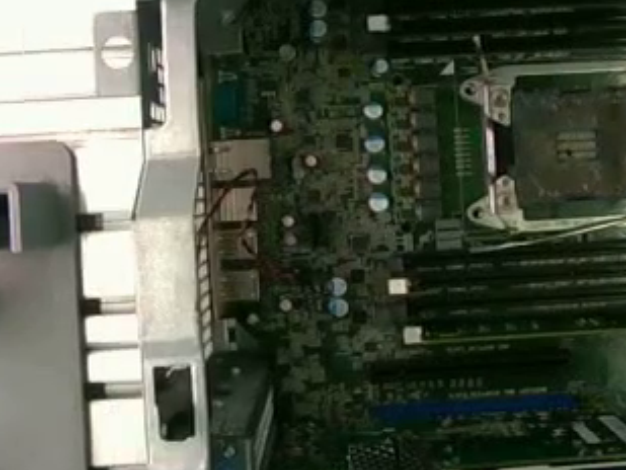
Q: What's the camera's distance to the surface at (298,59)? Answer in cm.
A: 35.8 cm
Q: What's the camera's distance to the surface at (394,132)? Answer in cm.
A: 35.8 cm
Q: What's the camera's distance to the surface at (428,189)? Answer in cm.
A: 35.4 cm
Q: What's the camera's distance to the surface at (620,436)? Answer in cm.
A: 31.4 cm
